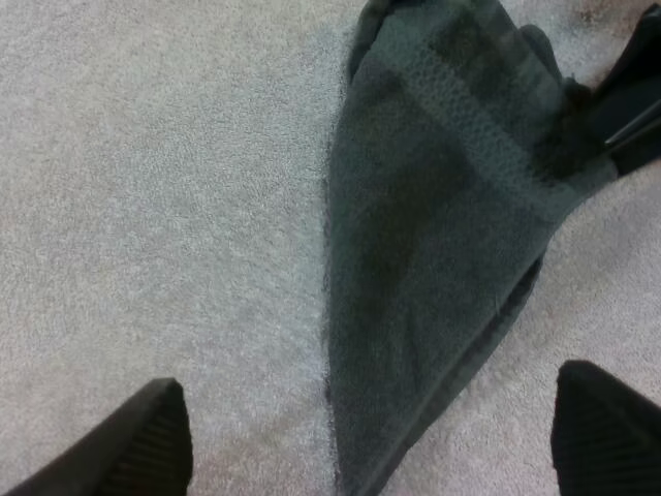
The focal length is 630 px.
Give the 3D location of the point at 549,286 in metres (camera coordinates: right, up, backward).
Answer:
(0.119, -0.016, -0.364)

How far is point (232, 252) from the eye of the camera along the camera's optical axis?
0.361 metres

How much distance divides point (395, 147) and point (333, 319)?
0.110 metres

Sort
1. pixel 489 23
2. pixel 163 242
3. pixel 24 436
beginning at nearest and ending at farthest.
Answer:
1. pixel 24 436
2. pixel 163 242
3. pixel 489 23

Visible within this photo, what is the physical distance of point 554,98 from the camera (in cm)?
38.7

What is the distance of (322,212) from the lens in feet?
1.219

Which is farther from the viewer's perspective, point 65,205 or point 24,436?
point 65,205

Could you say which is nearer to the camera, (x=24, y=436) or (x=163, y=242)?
(x=24, y=436)

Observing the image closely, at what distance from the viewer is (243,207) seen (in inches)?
14.57

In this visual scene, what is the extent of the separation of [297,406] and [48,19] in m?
0.293

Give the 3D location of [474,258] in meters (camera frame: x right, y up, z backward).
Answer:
(0.075, 0.000, -0.357)

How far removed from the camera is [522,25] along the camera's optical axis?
0.418 meters

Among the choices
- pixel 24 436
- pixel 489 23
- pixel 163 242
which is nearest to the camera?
pixel 24 436

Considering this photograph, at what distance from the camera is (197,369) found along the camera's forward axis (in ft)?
1.111

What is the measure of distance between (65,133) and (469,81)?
0.808 ft

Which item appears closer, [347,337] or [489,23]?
[347,337]

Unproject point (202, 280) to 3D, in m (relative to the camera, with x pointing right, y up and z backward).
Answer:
(-0.079, -0.012, -0.355)

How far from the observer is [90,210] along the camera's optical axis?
14.38 inches

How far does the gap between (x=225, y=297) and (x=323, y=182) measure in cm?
9.0

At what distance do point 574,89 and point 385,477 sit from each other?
10.30 inches

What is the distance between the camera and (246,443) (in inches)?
12.90

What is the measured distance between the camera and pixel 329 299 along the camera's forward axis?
0.354 meters

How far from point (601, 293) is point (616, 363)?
40 millimetres
